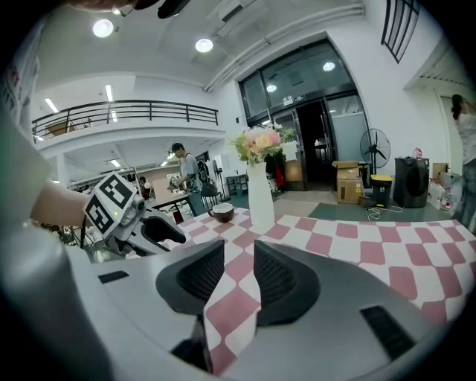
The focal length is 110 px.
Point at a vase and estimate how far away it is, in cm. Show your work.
Location: (262, 209)
Edges: (248, 197), (271, 194)
Size in pixels = √((271 - 248)² + (197 - 194)²) = 23 px
Real size ≈ 8.4 cm
Distance from the camera = focal length · real size / size in pixels = 110 · 8.4 / 23 = 40.2 cm
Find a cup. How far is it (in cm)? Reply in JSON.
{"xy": [224, 212], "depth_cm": 48.6}
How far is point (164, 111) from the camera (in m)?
2.593
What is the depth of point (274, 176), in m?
3.203
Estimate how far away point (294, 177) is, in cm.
315.4
